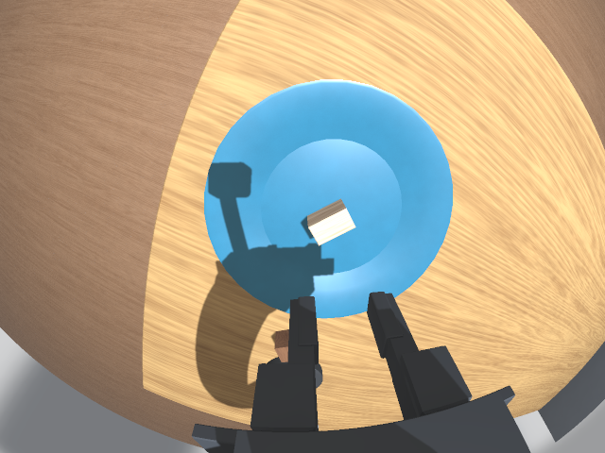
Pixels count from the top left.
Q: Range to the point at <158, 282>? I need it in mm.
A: around 283 mm
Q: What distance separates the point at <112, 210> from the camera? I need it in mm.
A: around 1224 mm
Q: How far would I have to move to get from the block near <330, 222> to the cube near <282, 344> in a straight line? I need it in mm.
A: around 172 mm
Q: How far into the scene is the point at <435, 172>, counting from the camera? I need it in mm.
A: around 220 mm
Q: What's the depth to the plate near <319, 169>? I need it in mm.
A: around 231 mm
